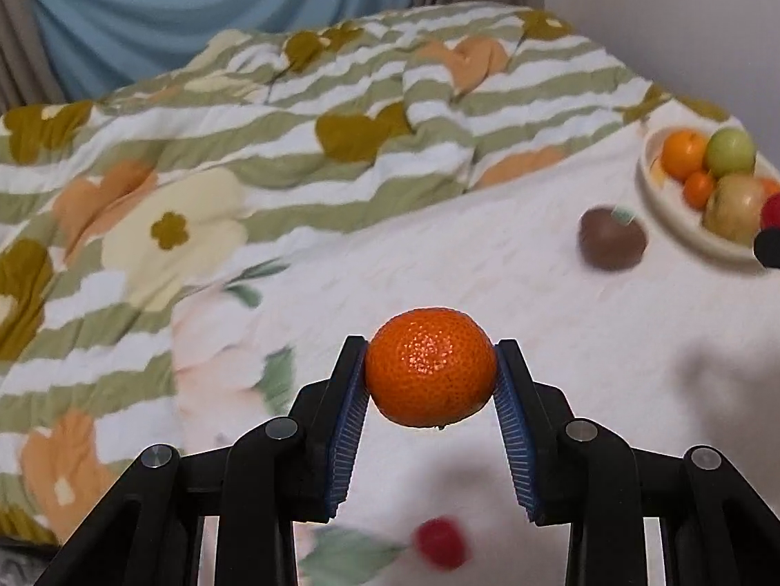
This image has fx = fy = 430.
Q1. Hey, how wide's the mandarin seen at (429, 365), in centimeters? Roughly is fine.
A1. 3cm

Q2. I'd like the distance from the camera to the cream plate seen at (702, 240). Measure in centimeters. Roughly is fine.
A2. 33cm

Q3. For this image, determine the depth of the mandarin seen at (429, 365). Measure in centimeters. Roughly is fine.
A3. 10cm

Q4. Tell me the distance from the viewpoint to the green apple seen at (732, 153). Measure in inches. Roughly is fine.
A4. 13in

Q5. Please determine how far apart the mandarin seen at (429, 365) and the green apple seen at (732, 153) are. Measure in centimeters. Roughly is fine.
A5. 38cm

